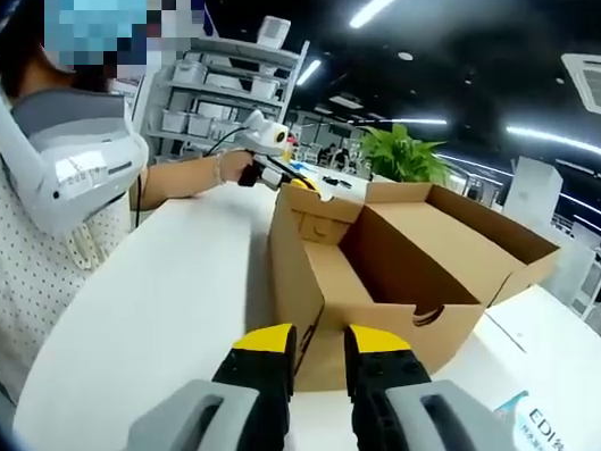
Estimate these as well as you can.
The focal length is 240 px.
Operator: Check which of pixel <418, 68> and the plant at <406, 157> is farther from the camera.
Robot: pixel <418, 68>
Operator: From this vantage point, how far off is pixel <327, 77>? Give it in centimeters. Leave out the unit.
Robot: 424.6
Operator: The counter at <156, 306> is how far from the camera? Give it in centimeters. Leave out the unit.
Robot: 18.6
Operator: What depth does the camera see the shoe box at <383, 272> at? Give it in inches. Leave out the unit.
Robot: 11.8
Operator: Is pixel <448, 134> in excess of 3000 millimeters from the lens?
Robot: yes
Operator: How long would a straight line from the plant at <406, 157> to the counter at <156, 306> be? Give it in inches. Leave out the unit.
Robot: 31.5
